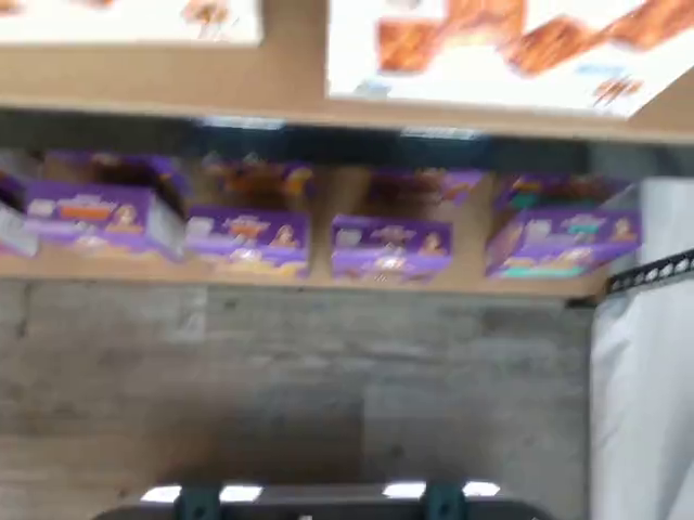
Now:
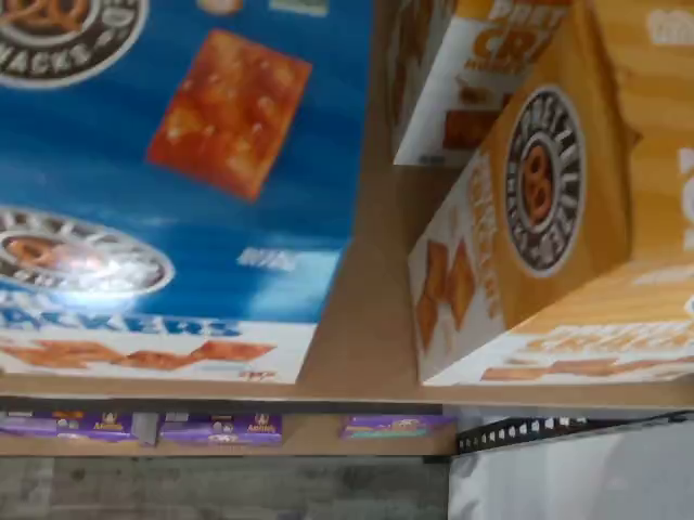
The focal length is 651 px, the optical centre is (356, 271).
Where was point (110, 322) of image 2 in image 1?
out of view
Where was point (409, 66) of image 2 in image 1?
out of view
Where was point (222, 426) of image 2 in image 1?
[395, 247]
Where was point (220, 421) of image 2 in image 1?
[393, 242]
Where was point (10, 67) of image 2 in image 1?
out of view
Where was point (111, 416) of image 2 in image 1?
[285, 234]
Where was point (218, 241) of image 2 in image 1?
out of view
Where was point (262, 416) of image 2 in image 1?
[432, 240]
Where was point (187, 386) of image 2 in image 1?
[514, 115]
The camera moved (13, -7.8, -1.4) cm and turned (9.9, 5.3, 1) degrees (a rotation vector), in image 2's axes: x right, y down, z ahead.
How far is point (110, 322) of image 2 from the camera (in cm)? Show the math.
Match in image 1: out of view, so can't triangulate
Depth by eye ≈ 21.7 cm
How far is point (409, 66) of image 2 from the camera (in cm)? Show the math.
Match in image 1: out of view, so can't triangulate
Depth by eye ≈ 34.5 cm
